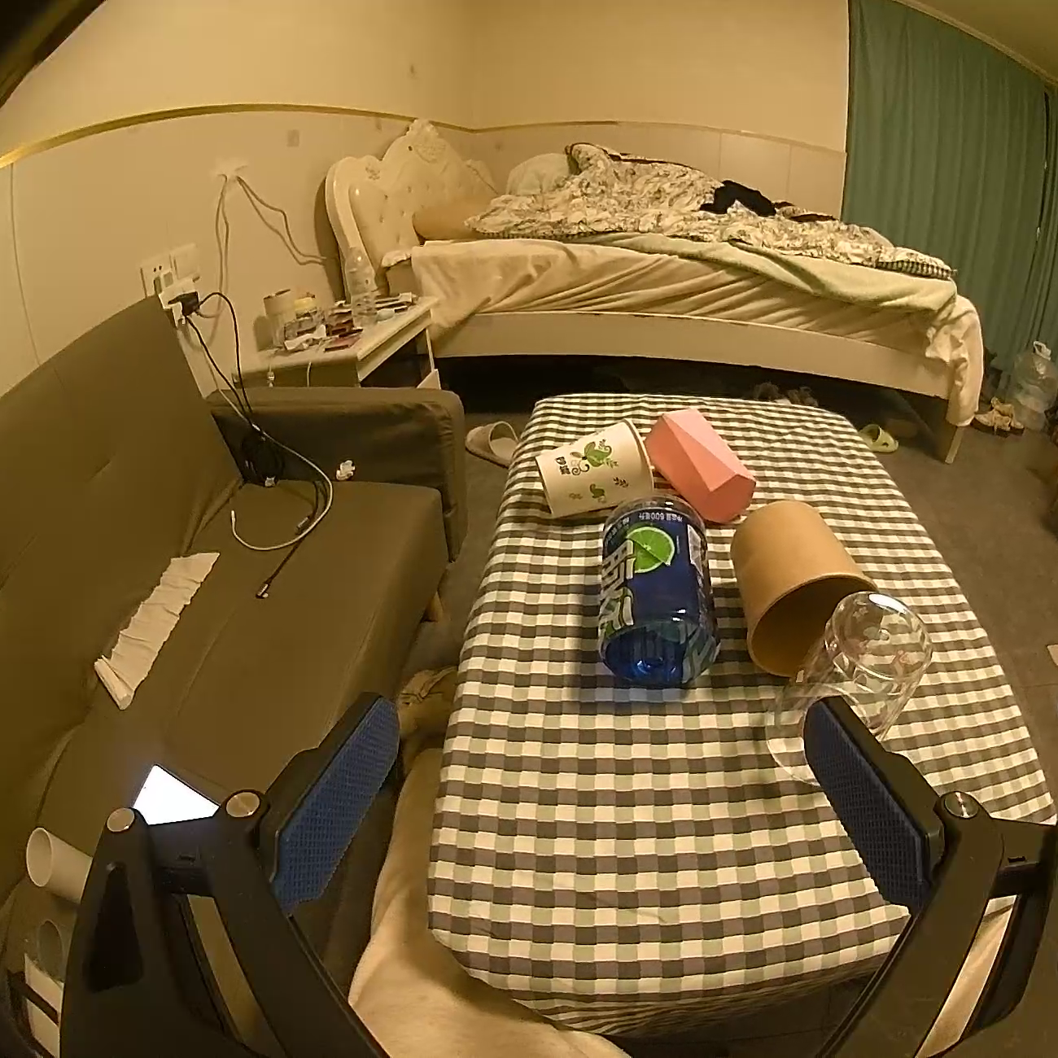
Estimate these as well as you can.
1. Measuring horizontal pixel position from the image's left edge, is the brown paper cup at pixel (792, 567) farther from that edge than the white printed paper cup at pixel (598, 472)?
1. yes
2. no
1.
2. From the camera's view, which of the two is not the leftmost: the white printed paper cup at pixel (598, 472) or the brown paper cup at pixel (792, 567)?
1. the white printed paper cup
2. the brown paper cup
2.
